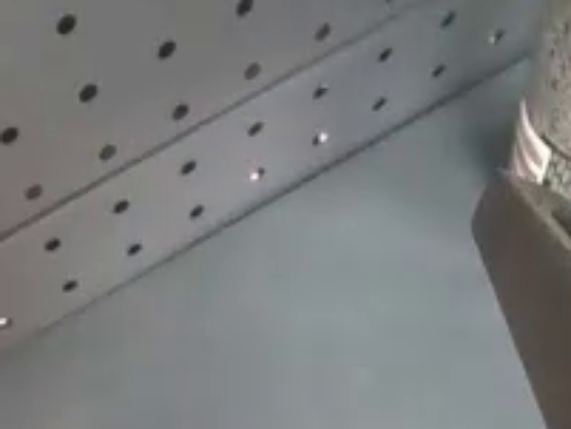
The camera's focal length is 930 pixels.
- What's the z-distance of the point at (347, 146) from the camera (metres)? Format: JSON
- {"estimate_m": 0.338}
- I need to know which of the point at (319, 188) and the point at (512, 220) is farther from the camera. Format: JSON
- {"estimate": "point at (319, 188)"}
- The point at (498, 9) farther than the point at (205, 143) by (metres)? Format: JSON
- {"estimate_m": 0.049}
